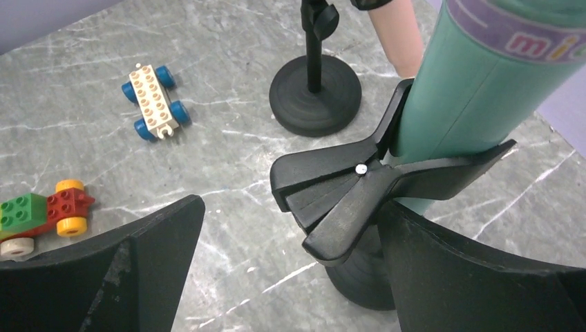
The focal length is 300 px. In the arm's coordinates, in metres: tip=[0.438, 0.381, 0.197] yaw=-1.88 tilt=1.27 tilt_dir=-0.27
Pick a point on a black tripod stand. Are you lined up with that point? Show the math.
Black tripod stand: at (316, 89)
Where the gripper would land if lowered vertically: (286, 202)
Offset right in the picture ≈ 0.009 m
Offset up in the picture ≈ 0.181 m
Picture right, in the arm's axes = (cos(yaw), sin(yaw)) = (cos(-1.88), sin(-1.88)) = (-0.304, -0.953)
Picture up, in the arm's axes = (-sin(yaw), cos(yaw)) = (0.953, -0.304)
Move = offset right · picture right + offset up · picture up = 0.009 · (-0.304, -0.953) + 0.181 · (0.953, -0.304) = (0.170, -0.064) m
Goal = tip + move = (0.438, 0.381) + (0.170, -0.064) = (0.608, 0.317) m
Distance to move = √(0.170² + (-0.064)²) = 0.182 m
Lined up (within 0.02 m)? 0.182 ≥ 0.02, so no
